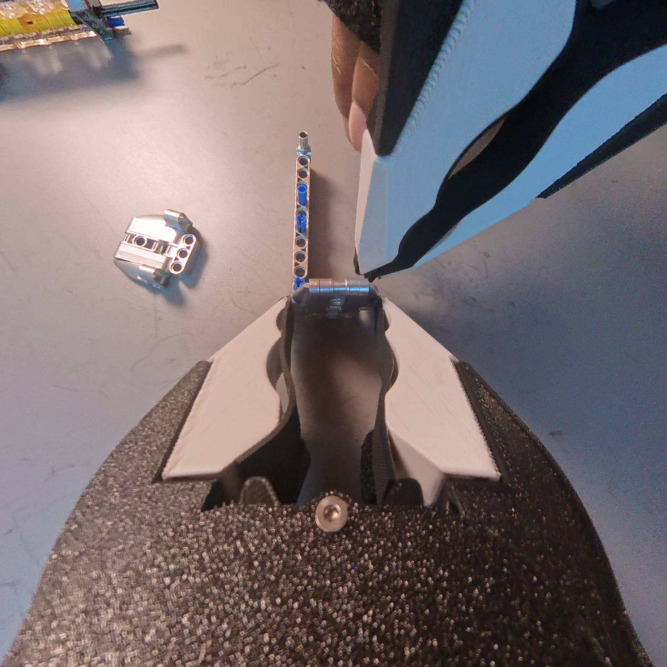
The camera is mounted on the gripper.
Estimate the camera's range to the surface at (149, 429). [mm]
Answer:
It's roughly 72 mm from the lens.
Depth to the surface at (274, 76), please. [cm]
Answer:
Looks like 18 cm.
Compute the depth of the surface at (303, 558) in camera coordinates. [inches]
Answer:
Around 2 in.
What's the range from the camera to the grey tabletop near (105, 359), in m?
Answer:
Maybe 0.15 m.
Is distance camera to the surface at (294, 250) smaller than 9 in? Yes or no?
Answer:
Yes.
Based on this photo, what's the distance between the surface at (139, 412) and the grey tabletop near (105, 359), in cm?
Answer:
Best guess: 3 cm.
